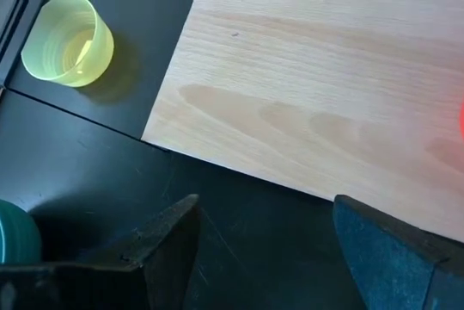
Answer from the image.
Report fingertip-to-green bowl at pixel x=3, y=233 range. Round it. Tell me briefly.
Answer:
approx 32 centimetres
